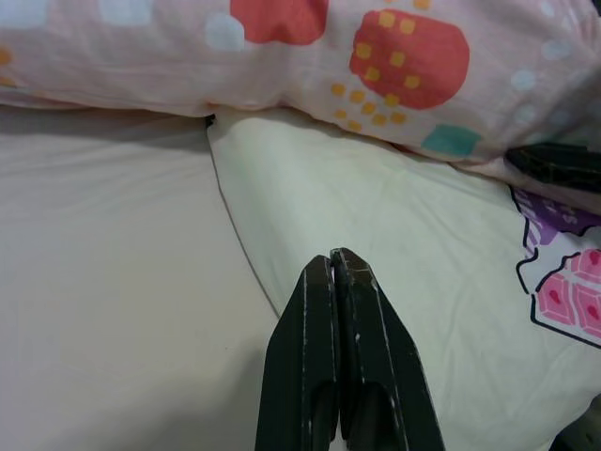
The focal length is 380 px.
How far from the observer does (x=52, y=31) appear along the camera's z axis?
24.8 centimetres

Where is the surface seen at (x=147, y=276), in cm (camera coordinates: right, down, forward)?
(-10.5, 3.3, 25.9)

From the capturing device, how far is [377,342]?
7.2 centimetres

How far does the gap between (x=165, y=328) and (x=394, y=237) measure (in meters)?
0.154

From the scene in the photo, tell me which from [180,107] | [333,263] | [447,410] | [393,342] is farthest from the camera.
[180,107]

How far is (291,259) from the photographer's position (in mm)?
241

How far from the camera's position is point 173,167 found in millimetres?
315

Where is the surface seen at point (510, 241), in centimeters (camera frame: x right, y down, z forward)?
(13.7, 0.9, 25.9)

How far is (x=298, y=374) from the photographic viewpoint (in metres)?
0.068

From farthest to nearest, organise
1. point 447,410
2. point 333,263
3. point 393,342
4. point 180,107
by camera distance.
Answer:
point 180,107 → point 447,410 → point 333,263 → point 393,342

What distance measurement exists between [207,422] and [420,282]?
145 millimetres

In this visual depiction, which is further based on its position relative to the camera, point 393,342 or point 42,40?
point 42,40

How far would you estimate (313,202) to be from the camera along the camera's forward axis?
256 mm

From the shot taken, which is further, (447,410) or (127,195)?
(127,195)

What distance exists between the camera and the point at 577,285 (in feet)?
0.833

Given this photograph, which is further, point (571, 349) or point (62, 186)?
point (62, 186)

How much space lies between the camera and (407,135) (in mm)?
276

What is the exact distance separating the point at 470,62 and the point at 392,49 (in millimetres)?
50

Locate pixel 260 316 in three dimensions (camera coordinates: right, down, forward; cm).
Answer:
(-2.8, 5.6, 24.7)

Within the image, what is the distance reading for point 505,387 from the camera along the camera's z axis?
0.222 meters

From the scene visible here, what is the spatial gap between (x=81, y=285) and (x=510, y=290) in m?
0.274

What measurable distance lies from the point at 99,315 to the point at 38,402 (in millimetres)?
53

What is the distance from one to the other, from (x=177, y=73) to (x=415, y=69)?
15.6cm
